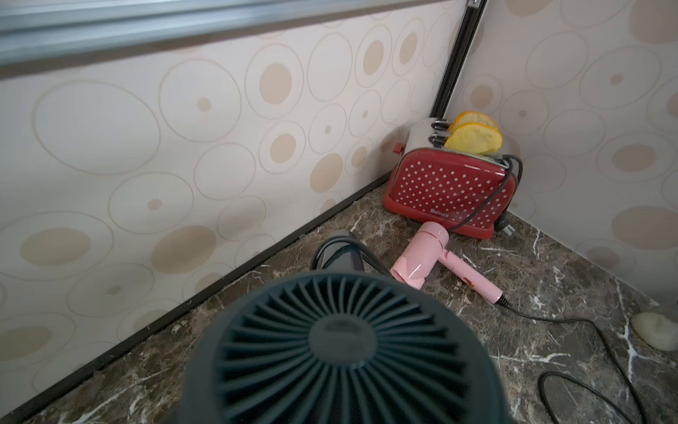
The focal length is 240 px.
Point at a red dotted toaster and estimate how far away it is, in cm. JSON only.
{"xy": [448, 187], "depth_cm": 53.1}
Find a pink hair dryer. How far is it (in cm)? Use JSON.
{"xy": [424, 252], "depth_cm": 50.2}
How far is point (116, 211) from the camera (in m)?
0.321
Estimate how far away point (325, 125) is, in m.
0.494
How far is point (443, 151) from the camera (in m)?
0.502
